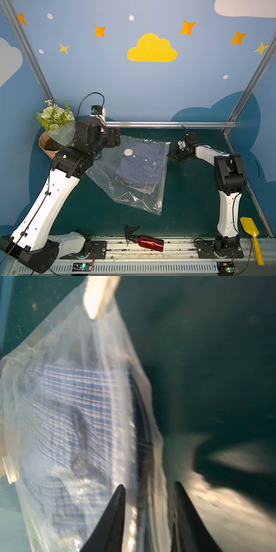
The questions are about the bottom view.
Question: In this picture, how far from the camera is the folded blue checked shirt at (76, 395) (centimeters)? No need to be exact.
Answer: 12 cm

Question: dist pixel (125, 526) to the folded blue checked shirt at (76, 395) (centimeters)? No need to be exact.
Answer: 9 cm

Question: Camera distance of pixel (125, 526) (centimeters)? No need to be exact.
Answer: 10 cm

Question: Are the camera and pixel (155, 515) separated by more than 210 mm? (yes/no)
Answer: no

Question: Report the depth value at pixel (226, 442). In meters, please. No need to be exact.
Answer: 0.08 m

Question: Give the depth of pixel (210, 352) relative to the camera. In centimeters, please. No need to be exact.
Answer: 7 cm

